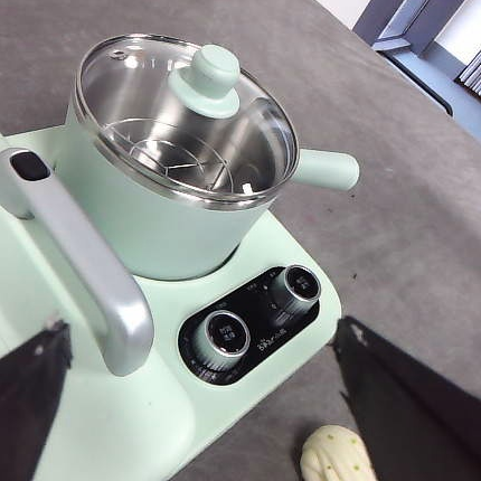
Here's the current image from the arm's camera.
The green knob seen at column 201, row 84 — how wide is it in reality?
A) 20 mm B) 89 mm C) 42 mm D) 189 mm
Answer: C
